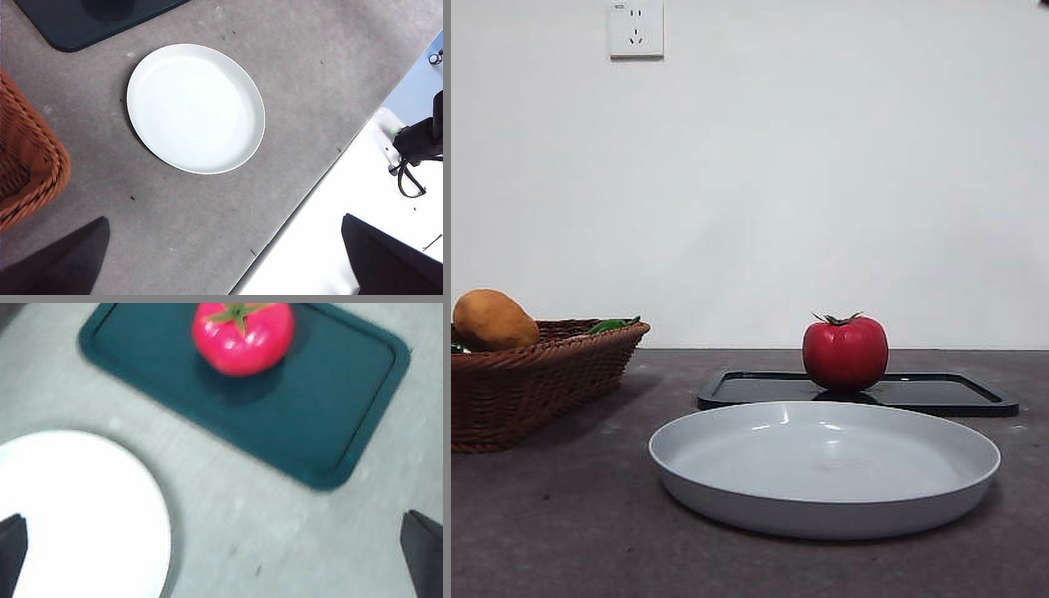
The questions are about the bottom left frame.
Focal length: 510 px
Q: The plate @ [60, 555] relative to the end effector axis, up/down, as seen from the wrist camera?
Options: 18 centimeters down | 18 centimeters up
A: 18 centimeters down
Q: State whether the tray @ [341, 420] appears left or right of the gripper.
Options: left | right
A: right
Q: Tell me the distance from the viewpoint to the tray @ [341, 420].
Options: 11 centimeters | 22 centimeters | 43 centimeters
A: 43 centimeters
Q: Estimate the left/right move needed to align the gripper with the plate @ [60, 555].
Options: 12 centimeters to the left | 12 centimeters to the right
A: 12 centimeters to the left
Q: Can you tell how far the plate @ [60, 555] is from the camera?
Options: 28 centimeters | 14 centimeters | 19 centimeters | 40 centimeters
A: 40 centimeters
